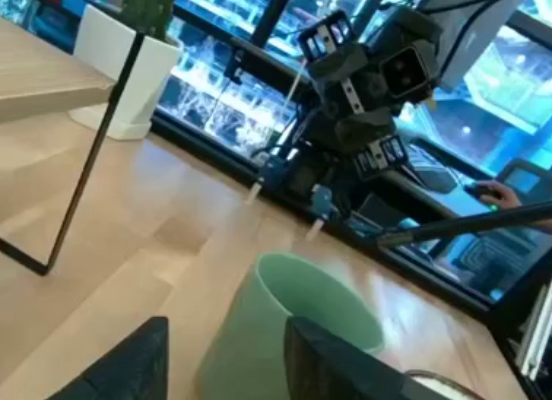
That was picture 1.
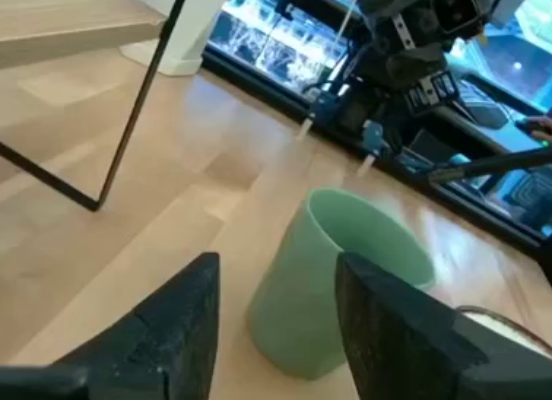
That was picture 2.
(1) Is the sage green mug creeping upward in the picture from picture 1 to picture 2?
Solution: Yes
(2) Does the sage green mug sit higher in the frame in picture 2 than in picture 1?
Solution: Yes
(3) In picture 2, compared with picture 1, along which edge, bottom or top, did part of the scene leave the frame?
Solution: Top
